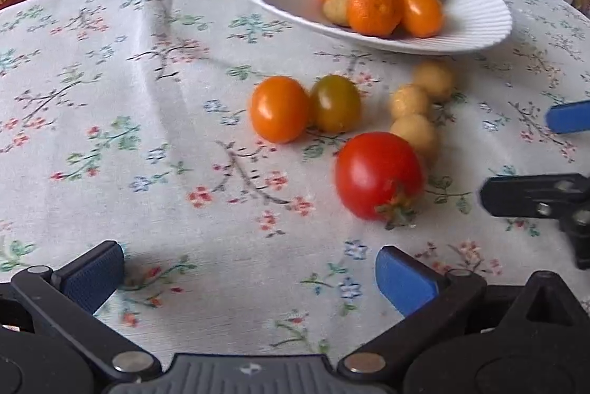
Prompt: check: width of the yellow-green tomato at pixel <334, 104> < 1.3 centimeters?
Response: no

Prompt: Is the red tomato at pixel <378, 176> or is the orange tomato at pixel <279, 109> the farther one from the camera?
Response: the orange tomato

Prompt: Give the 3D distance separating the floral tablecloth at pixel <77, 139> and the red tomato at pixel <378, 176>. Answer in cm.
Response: 15.0 centimeters

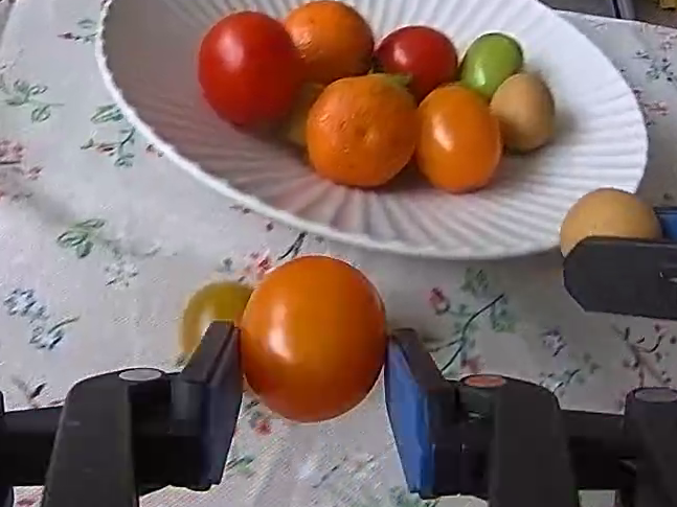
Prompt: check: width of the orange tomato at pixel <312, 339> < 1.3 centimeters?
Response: no

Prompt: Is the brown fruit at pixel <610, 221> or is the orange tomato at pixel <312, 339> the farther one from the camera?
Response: the brown fruit

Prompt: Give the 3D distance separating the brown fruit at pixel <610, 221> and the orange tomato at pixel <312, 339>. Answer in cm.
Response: 8.4 centimeters

